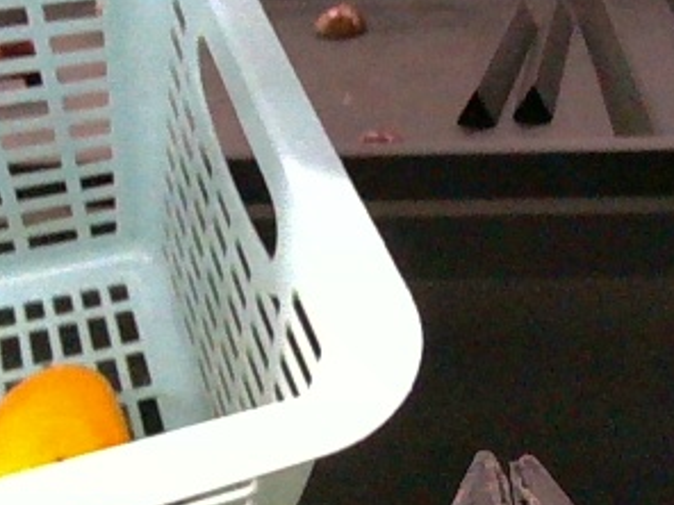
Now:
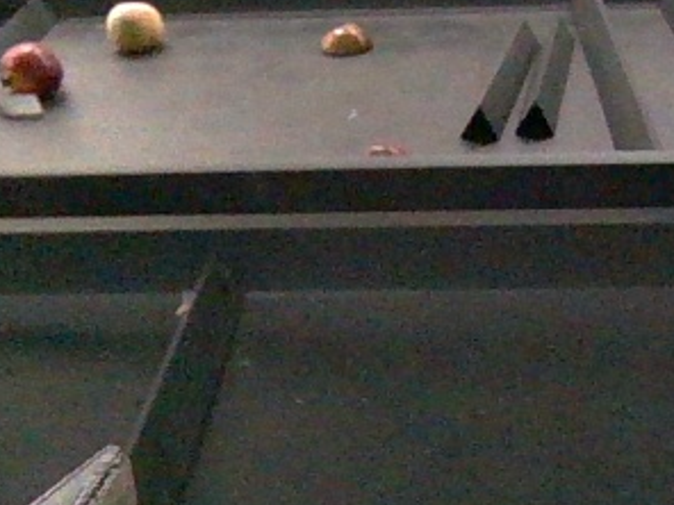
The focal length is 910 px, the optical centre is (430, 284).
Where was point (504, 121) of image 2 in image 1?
[501, 107]
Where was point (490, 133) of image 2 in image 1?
[487, 118]
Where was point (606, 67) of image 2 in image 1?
[606, 50]
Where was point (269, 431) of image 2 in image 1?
hidden
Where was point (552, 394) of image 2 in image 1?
[552, 390]
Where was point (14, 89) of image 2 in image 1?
out of view
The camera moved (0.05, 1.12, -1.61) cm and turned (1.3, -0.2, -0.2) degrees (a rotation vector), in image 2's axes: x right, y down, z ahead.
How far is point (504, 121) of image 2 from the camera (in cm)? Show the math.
In image 1: (501, 107)
Lens distortion: small
Corrected for the turn = (501, 107) rotated by (-1.3, 0.2, 0.2) degrees = (504, 129)
Parallax in y = 129 - 121 = 8 px, too small to triangulate
Depth by eye ≈ 110.9 cm
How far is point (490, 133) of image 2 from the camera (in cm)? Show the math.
In image 1: (487, 118)
Lens distortion: small
Corrected for the turn = (487, 118) rotated by (-1.3, 0.2, 0.2) degrees = (491, 139)
Parallax in y = 139 - 133 = 6 px, too small to triangulate
Depth by eye ≈ 107.9 cm
